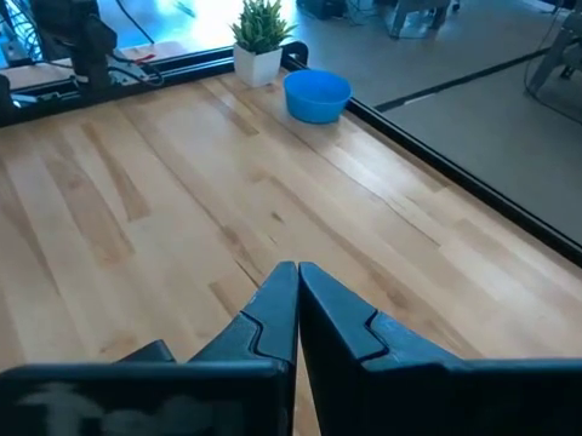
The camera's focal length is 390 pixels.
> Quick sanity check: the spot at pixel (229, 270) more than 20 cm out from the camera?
Yes.
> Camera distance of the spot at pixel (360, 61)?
Approx. 298.4 cm.
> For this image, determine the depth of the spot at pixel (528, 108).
Approx. 275.8 cm.
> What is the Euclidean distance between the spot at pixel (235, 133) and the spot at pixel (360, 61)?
Approx. 264.7 cm.
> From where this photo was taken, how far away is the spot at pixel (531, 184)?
Approx. 214.5 cm.
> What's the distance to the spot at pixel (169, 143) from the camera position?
Approx. 59.0 cm.
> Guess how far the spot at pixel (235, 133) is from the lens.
Approx. 63.1 cm.
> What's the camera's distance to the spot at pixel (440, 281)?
Approx. 47.1 cm.
